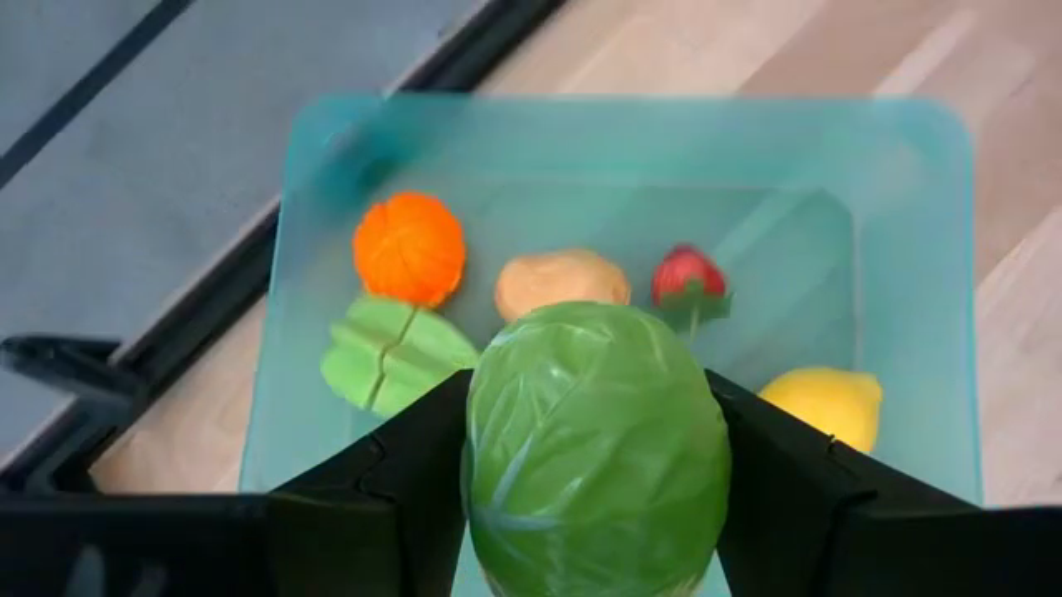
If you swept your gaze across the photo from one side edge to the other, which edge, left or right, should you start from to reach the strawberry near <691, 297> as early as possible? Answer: Right.
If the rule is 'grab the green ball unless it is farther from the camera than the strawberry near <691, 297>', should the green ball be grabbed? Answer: Yes.
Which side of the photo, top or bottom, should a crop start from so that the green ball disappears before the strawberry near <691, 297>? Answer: Bottom.
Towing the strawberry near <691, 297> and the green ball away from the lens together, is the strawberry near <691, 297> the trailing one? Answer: No.
